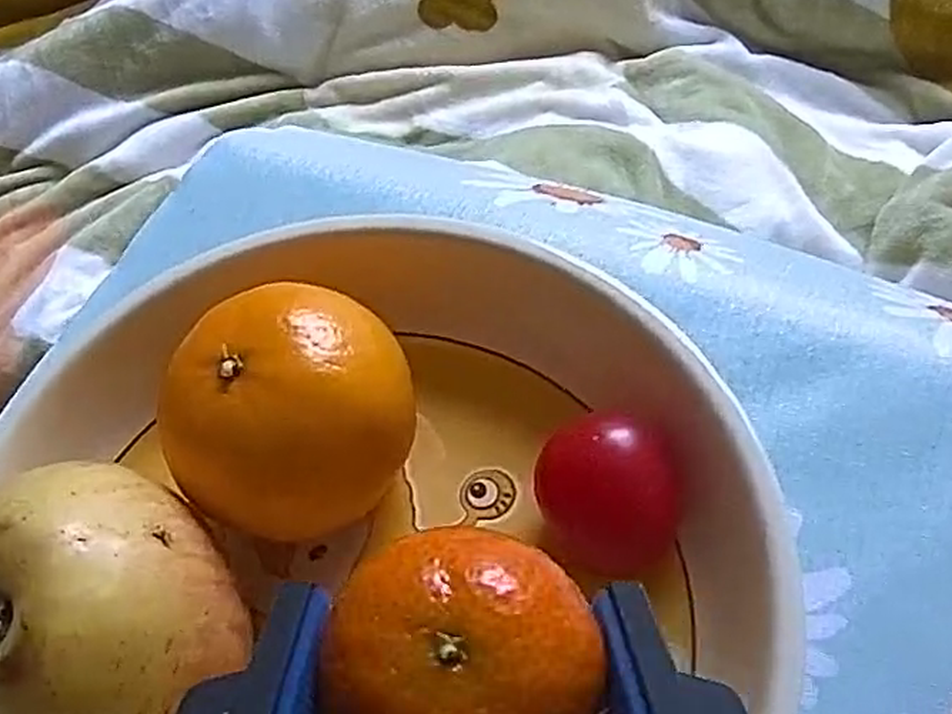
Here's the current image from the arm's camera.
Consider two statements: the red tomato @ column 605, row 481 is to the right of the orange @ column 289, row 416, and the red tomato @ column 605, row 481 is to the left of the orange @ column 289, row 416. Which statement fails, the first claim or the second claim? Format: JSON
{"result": "the second claim"}
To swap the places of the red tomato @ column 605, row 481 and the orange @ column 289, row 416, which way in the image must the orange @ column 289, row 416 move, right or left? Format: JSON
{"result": "right"}
